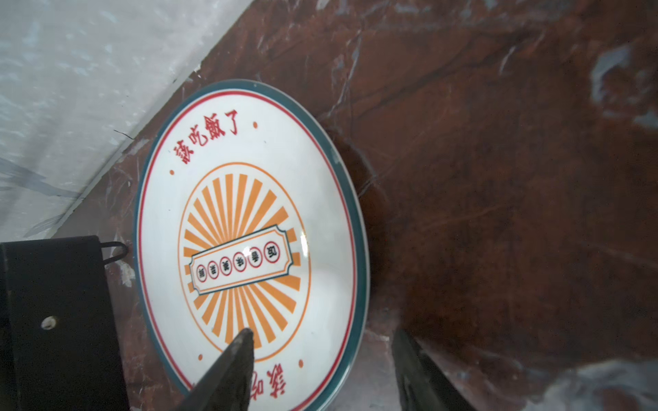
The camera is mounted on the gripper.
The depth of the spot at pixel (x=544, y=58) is 8 cm.
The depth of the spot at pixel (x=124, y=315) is 22 cm.
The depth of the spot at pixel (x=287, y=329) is 13 cm.
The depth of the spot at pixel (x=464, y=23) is 9 cm.
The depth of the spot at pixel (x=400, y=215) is 10 cm.
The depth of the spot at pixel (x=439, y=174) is 10 cm.
